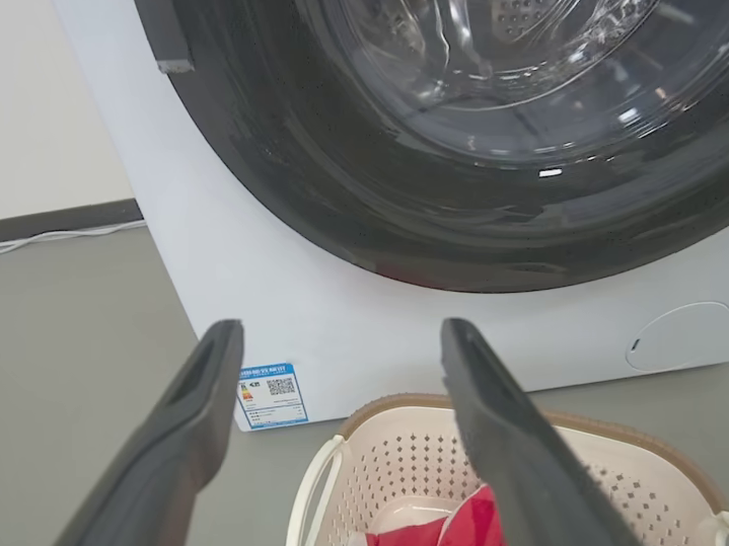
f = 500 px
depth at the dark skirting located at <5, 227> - 38.7 in
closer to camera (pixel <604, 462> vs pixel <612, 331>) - pixel <604, 462>
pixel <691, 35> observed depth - 13.6 in
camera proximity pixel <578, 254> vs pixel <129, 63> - pixel <129, 63>
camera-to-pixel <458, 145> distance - 14.5 in
